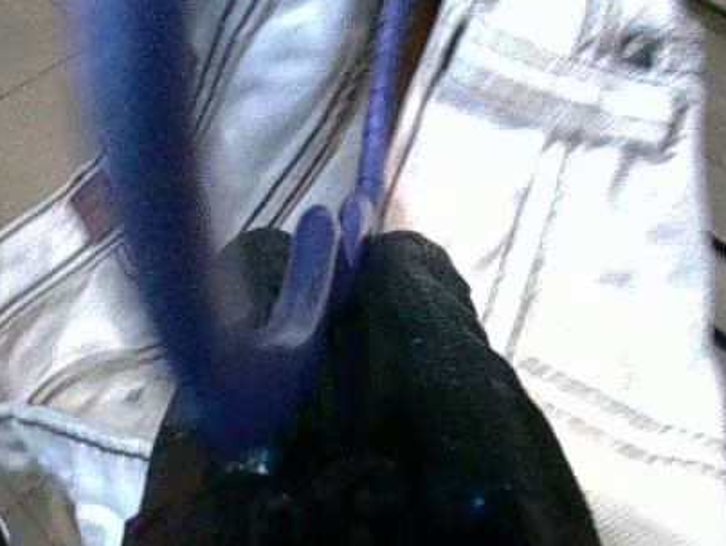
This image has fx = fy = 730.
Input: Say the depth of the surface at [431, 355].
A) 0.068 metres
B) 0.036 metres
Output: A)
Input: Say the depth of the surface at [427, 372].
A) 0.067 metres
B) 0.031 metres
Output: A)
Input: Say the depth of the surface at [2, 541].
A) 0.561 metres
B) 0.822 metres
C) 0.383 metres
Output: A)
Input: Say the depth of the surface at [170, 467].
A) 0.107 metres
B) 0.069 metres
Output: B)
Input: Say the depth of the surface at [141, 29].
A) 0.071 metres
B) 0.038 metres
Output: A)
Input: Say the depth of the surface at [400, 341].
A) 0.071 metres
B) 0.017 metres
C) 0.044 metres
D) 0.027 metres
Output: A)
